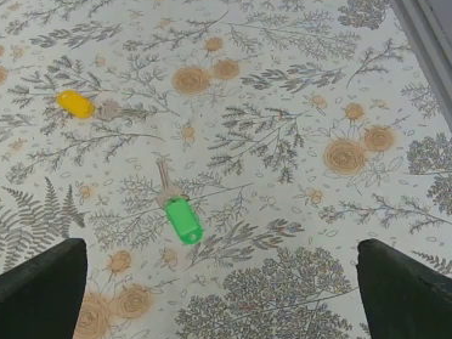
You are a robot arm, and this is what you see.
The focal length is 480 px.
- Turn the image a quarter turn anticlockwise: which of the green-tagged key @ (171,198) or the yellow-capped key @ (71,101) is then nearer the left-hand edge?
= the yellow-capped key
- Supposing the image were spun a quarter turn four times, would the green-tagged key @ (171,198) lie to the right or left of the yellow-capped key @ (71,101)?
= right
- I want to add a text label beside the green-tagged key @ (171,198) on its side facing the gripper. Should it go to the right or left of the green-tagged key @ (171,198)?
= right
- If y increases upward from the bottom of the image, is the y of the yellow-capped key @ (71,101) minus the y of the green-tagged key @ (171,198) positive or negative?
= positive
